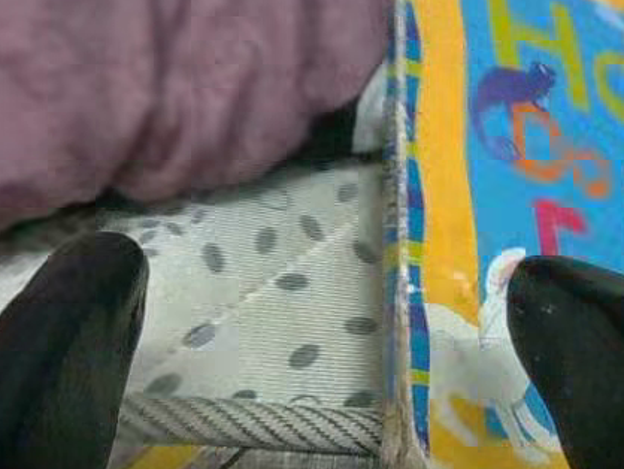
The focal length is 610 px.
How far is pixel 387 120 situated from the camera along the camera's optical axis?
0.531 ft

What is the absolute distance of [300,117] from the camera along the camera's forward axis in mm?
144

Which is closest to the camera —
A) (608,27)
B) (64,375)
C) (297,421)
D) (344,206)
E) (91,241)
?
(64,375)

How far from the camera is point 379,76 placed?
0.159 m

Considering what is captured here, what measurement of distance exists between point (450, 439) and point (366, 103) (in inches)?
3.33

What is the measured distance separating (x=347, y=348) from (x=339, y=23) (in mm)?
79

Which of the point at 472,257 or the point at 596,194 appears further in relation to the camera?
the point at 596,194

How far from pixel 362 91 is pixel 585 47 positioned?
90 mm

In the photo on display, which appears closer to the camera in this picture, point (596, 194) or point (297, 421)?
point (297, 421)

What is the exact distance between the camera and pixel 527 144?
170 mm

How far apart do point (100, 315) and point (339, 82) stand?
91 mm

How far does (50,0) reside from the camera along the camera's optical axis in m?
0.114

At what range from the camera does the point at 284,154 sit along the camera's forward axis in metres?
0.147

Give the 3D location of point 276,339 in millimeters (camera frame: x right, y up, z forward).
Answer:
(-8, -25, 143)

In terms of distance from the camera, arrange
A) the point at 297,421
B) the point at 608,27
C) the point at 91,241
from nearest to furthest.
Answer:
the point at 91,241 < the point at 297,421 < the point at 608,27

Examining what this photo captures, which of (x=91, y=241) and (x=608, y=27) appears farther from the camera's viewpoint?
(x=608, y=27)

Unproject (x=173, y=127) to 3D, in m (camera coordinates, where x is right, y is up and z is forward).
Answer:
(-0.030, 0.023, 0.130)

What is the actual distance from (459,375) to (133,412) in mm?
71

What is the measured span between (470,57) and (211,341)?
108mm

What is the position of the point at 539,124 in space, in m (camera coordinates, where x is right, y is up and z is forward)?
(0.065, 0.031, 0.175)

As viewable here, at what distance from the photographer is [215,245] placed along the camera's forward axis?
0.490 ft

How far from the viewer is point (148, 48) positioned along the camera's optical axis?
0.125 meters

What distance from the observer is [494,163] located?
0.163 meters
